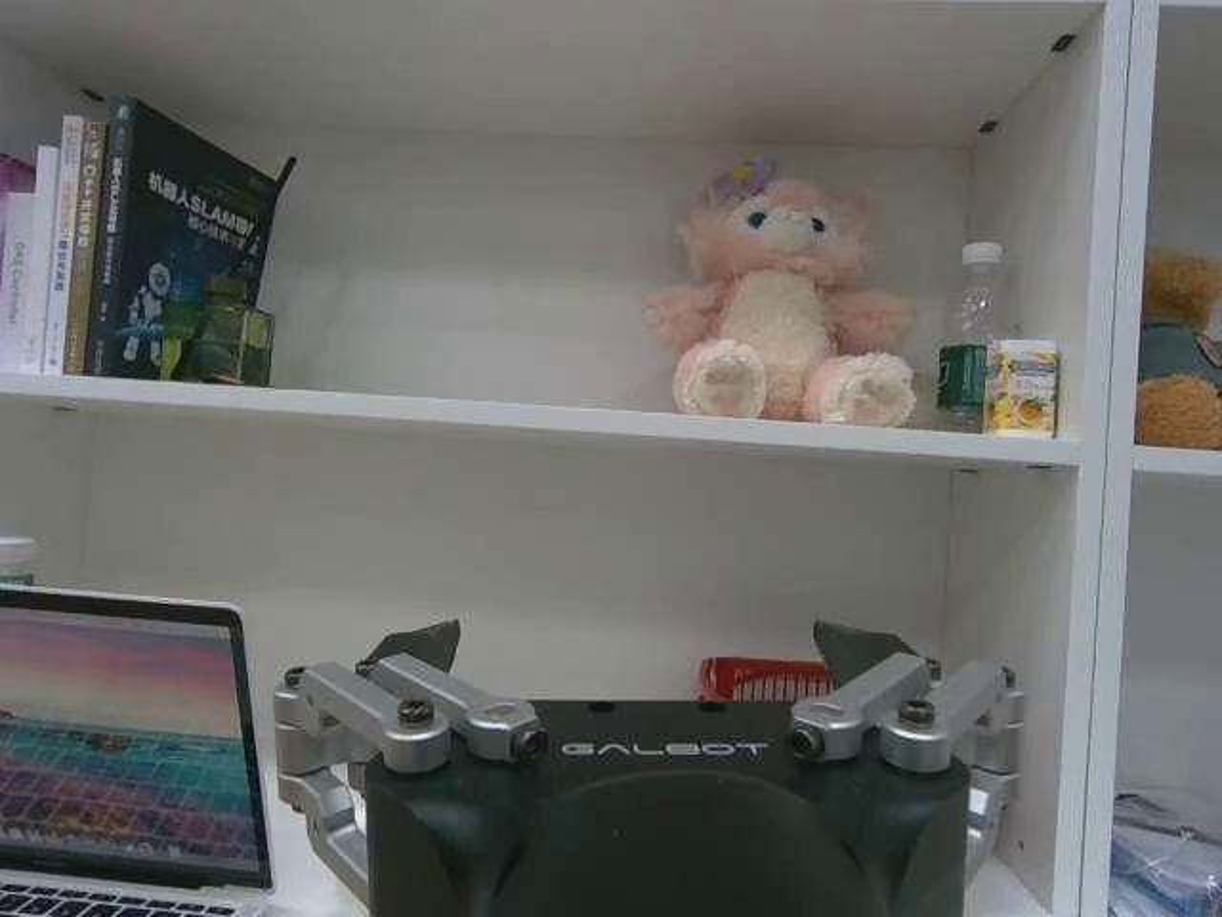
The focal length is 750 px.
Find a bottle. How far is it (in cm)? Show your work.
Position in the image: (969, 329)
Edge pixels: (946, 333), (991, 338)
Size in pixels = √((991 - 946)² + (338 - 333)²) = 45 px
Actual size ≈ 3.7 cm
Depth = focal length · actual size / size in pixels = 750 · 3.7 / 45 = 61.7 cm
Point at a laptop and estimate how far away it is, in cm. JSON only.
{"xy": [128, 763], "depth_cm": 45.5}
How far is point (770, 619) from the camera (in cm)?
79.3
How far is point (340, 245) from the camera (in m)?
0.841
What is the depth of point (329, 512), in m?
0.833
